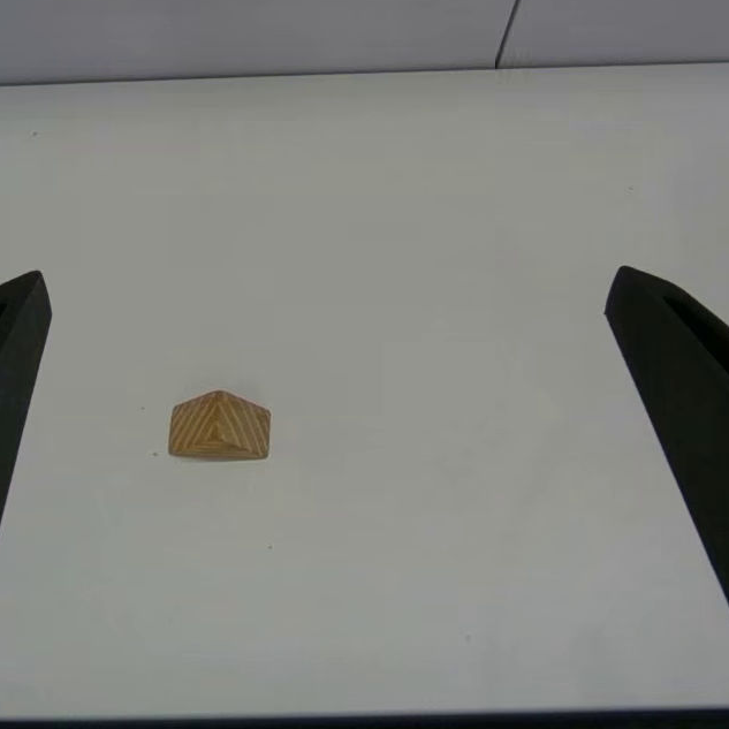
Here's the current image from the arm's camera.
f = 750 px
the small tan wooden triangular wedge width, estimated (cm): 3.3
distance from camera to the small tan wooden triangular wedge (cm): 34.0
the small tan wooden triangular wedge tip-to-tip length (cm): 4.9
